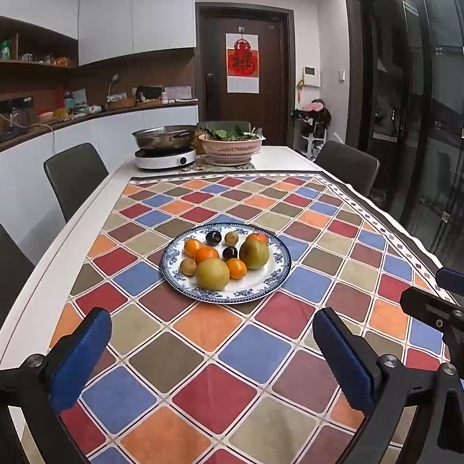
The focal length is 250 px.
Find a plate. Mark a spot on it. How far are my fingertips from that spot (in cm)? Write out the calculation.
Where the fingertips would meet: pixel (211, 304), depth ≈ 13.1 cm
Plate: pixel (260, 282), depth ≈ 36.6 cm
Ahead = object depth - fingertip depth = 36.6 - 13.1 = 23.5 cm
Right of the fingertips ≈ 7.4 cm
Down from the fingertips ≈ 3.1 cm
Straight-line distance = √(ahead² + right² + down²) = √(23.5² + 7.4² + 3.1²) = 24.8 cm
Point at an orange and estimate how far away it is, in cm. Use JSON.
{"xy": [207, 252], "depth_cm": 39.0}
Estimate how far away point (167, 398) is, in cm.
22.2
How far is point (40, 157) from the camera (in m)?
1.026
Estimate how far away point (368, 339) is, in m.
0.265
